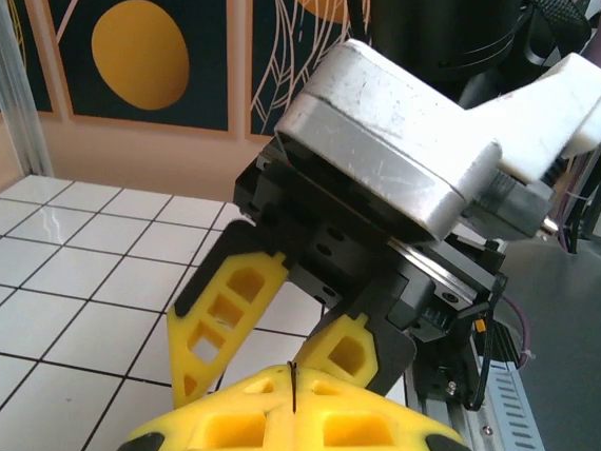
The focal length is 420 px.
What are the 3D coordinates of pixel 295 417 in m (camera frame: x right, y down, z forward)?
(-0.001, 0.032, 0.068)

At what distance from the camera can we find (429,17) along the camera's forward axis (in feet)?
0.468

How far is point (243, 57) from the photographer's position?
2.301ft

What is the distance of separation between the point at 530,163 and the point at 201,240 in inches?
23.93

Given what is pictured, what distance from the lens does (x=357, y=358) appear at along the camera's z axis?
0.441 feet

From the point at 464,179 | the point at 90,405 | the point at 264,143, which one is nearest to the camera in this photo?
the point at 464,179

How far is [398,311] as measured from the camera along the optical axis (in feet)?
0.444

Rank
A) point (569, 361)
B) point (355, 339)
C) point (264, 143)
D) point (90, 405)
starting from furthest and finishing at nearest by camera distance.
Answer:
point (264, 143) → point (569, 361) → point (90, 405) → point (355, 339)

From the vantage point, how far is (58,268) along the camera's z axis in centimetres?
57.1

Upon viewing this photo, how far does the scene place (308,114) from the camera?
0.087 metres

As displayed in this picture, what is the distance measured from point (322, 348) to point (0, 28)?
865mm

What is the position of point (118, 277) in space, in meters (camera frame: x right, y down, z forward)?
(-0.252, 0.072, 0.565)

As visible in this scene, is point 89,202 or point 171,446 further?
point 89,202

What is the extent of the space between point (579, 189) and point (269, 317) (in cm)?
56.3

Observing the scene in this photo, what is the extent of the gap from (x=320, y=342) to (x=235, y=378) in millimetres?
345

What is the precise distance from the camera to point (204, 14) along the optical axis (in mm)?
673

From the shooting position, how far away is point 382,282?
0.449 feet

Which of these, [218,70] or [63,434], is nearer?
[63,434]

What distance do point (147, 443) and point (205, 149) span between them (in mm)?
767

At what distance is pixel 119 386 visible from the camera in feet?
1.390

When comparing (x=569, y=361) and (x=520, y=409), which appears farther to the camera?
(x=569, y=361)

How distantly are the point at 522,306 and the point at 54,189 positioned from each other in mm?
806

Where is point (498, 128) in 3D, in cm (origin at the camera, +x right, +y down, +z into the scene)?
(4.1, -2.0, 8.8)
